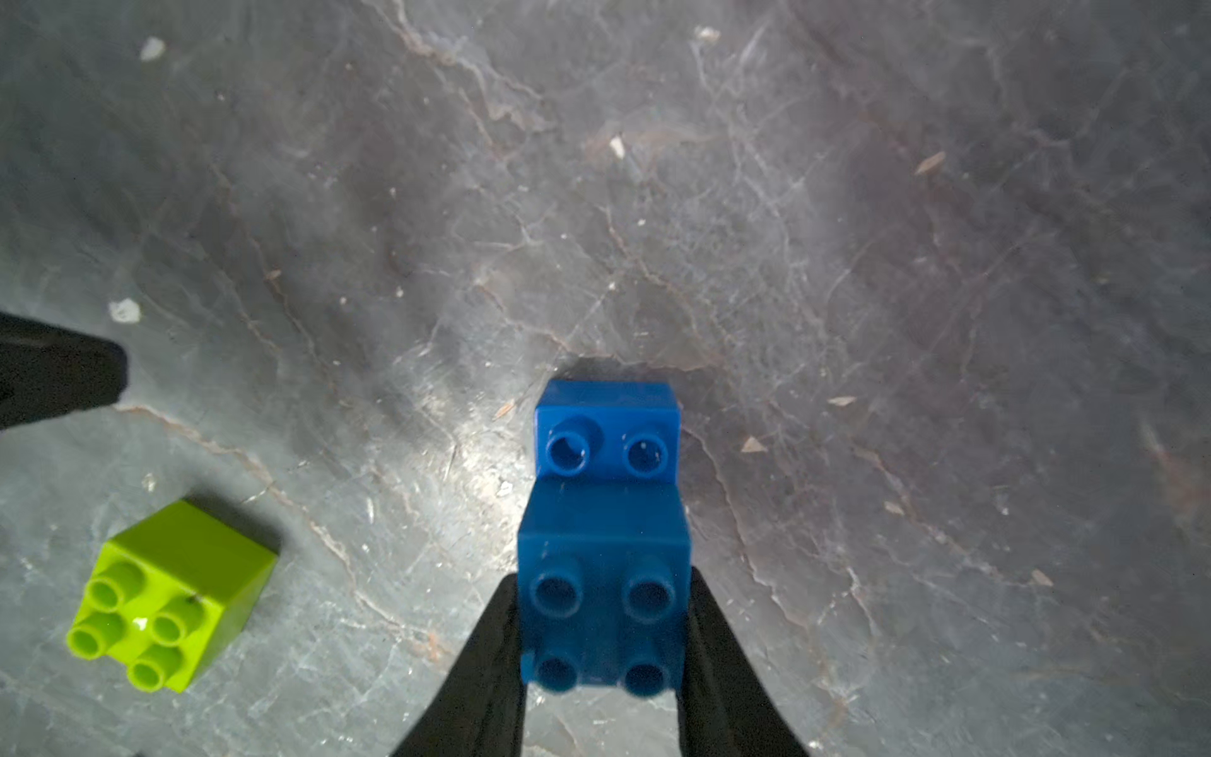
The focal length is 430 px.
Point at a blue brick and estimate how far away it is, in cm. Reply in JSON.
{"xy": [607, 427], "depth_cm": 9.4}
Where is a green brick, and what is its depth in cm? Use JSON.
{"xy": [178, 579], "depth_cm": 10.7}
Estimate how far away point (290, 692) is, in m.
0.14
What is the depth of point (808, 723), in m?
0.13
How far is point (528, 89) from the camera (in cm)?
9.6
